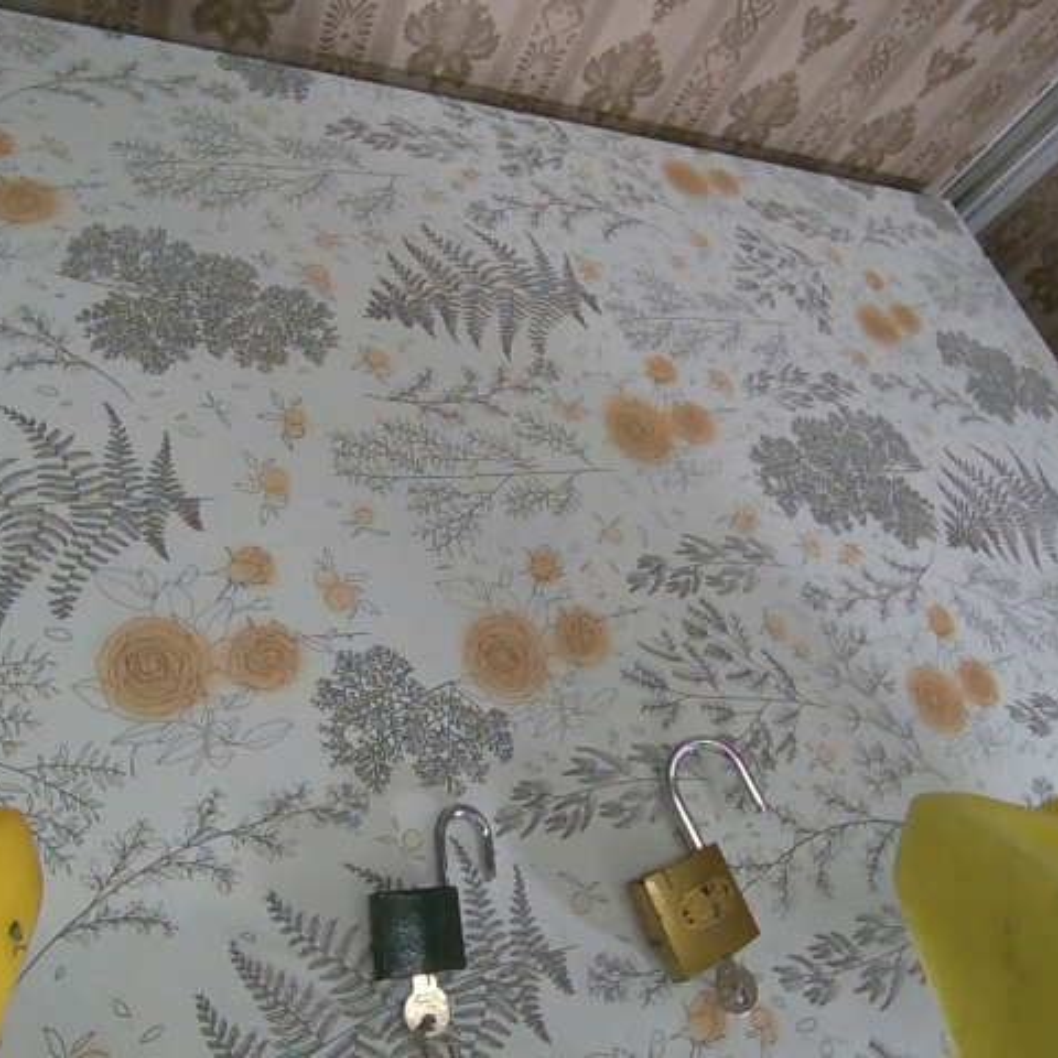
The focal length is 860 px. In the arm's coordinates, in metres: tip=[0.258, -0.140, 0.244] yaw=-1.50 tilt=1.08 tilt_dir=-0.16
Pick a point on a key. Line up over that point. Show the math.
Key: pixel (735, 979)
Spot straight below the gripper: (194, 1007)
Gap right in the image ≈ 0.206 m
Gap up in the image ≈ 0.012 m
Image right, in the arm's axes = (cos(yaw), sin(yaw)) = (cos(-1.50), sin(-1.50)) = (0.071, -0.997)
Image up, in the arm's axes = (-sin(yaw), cos(yaw)) = (0.997, 0.071)
Move = gap right × image right + gap up × image up = 0.206 × (0.071, -0.997) + 0.012 × (0.997, 0.071) = (0.027, -0.205) m
New position = tip + move = (0.258, -0.140) + (0.027, -0.205) = (0.285, -0.345) m
Length of the move = √(0.027² + (-0.205)²) = 0.207 m
Lined up before the move (within 0.02 m)? 0.207 ≥ 0.02, so no
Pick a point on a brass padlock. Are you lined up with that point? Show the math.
Brass padlock: pixel (695, 915)
Spot straight below the gripper: (194, 1007)
Gap right in the image ≈ 0.183 m
Gap up in the image ≈ 0.033 m
Image right, in the arm's axes = (cos(yaw), sin(yaw)) = (cos(-1.50), sin(-1.50)) = (0.071, -0.997)
Image up, in the arm's axes = (-sin(yaw), cos(yaw)) = (0.997, 0.071)
Move = gap right × image right + gap up × image up = 0.183 × (0.071, -0.997) + 0.033 × (0.997, 0.071) = (0.046, -0.180) m
New position = tip + move = (0.258, -0.140) + (0.046, -0.180) = (0.304, -0.320) m
Length of the move = √(0.046² + (-0.180)²) = 0.186 m
Lined up (within 0.02 m)? 0.186 ≥ 0.02, so no
